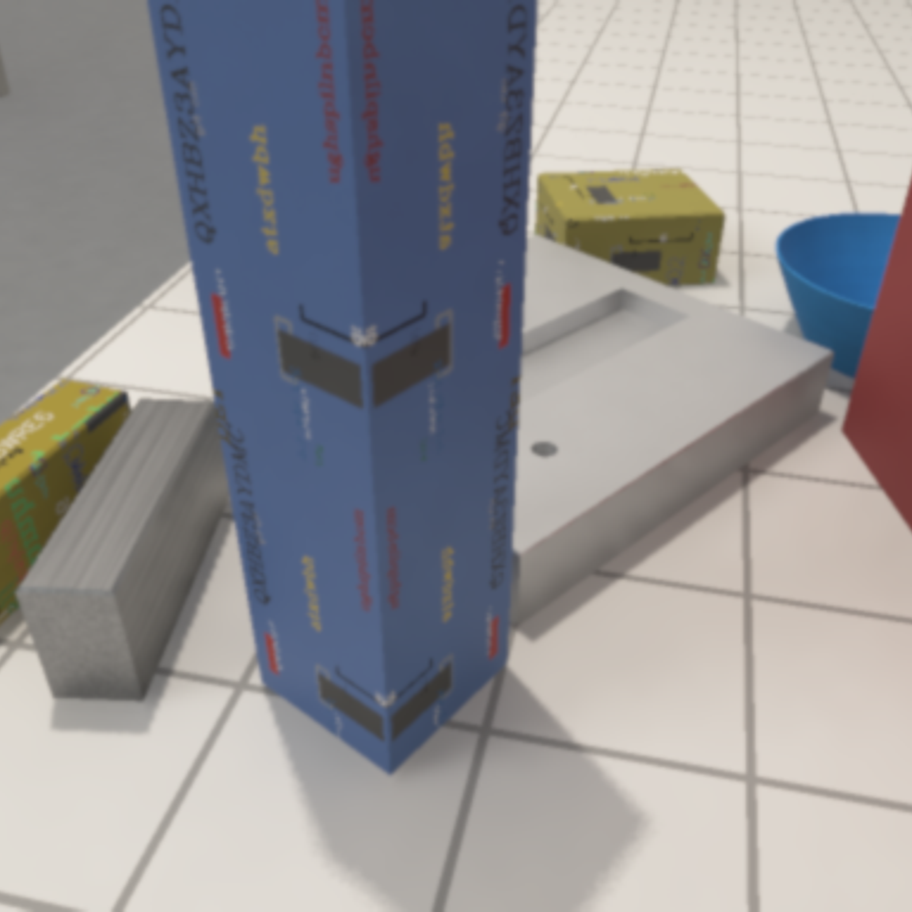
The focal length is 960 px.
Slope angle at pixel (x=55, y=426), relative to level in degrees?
1

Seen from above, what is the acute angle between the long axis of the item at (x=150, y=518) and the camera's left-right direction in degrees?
86

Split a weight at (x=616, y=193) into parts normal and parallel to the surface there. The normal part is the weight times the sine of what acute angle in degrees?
90

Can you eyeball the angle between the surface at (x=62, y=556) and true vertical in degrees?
90

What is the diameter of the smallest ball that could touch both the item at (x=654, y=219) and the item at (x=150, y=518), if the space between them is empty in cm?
16.3

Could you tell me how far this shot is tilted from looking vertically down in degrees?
55

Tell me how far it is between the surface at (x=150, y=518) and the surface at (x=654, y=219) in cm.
22.6

